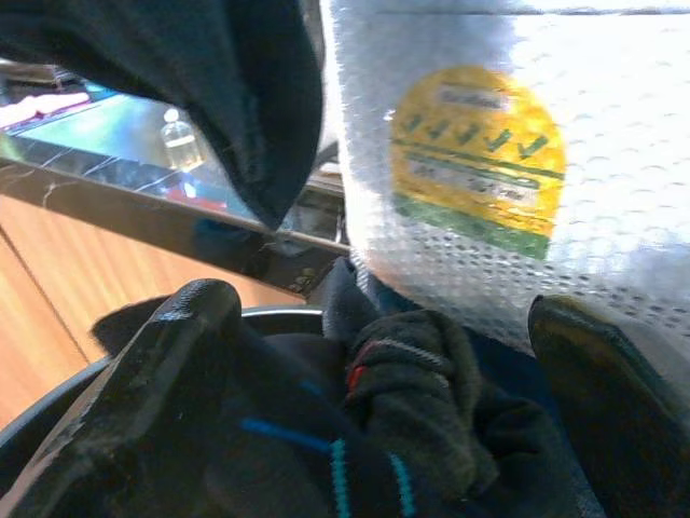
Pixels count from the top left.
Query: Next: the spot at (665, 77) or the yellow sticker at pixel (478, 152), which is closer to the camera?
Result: The spot at (665, 77), by the look of it.
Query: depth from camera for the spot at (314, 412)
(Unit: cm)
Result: Maybe 10.4 cm.
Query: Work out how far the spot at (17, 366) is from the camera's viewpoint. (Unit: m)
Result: Roughly 0.965 m from the viewpoint.
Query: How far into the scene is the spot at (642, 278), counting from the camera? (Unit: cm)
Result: That's 17.7 cm.
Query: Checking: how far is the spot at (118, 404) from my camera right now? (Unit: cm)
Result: Depth: 6.0 cm.
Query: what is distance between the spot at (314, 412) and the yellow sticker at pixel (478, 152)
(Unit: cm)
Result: Somewhere around 13.2 cm.
